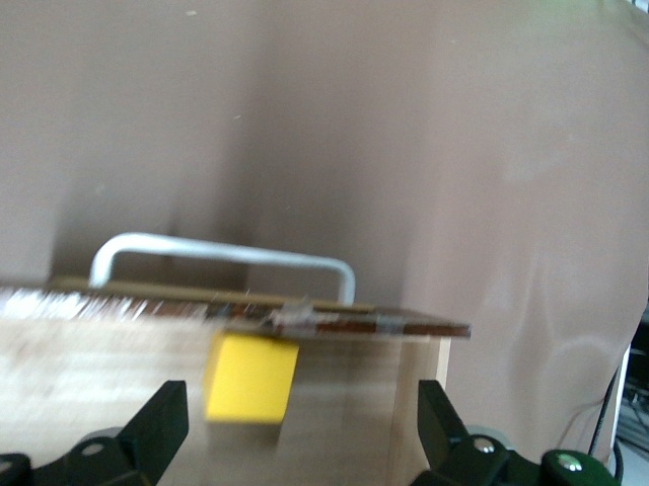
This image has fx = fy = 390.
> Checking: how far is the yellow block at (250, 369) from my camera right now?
Around 0.247 m.
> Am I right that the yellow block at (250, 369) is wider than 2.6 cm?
Yes.
